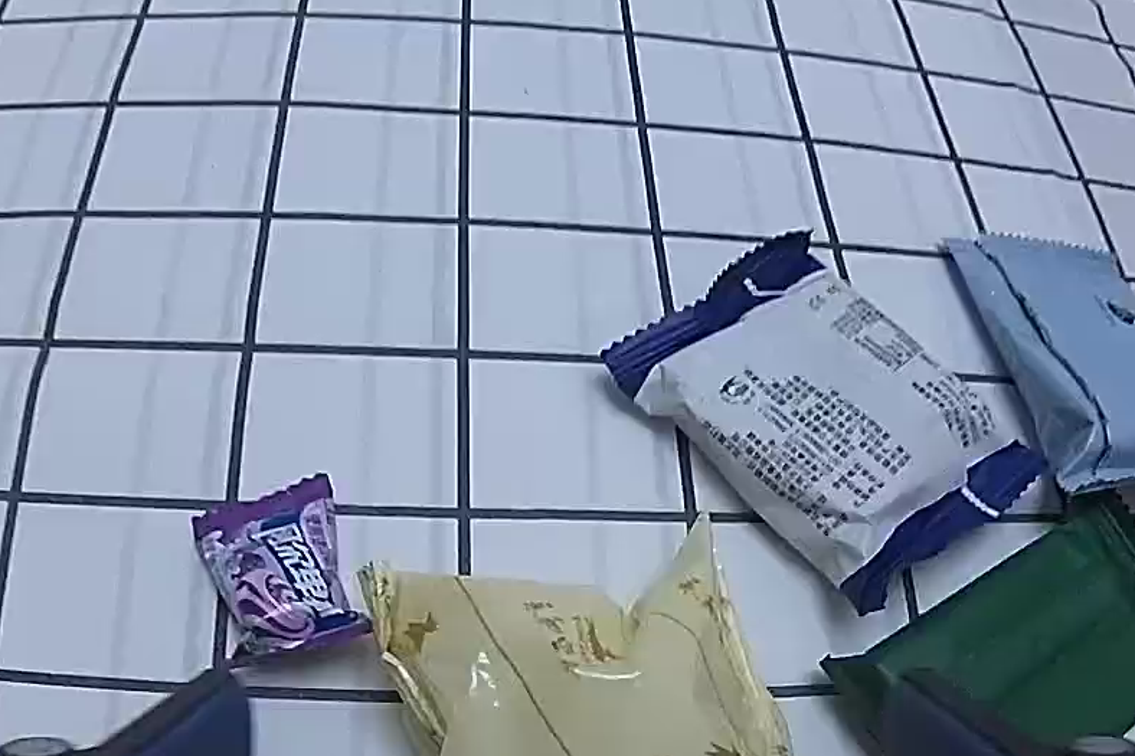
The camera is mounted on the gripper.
Which is the narrower of the two in the real world, the small purple candy or the light blue packet at (1083, 365)? Answer: small purple candy
In terms of distance from the camera, is the light blue packet at (1083, 365) closer or farther than the pale yellow packet at (581, 735)? Answer: farther
Keeping the white-and-navy packet at (818, 422) where it is, which way must the pale yellow packet at (581, 735) be moved to reach it, right or left? Answer: right
With respect to the white-and-navy packet at (818, 422), is the dark green packet at (1029, 634) on the right or the left as seen in the photo? Answer: right
If the small purple candy stays put, which way does the dark green packet at (1029, 634) go to reach it, right or left? Answer: left
With the white-and-navy packet at (818, 422) as the fixed target, is the dark green packet at (1029, 634) moved down or up in the image? Answer: up
Centring the light blue packet at (1083, 365) horizontally in the frame: does it need to travel right or left? Answer: left
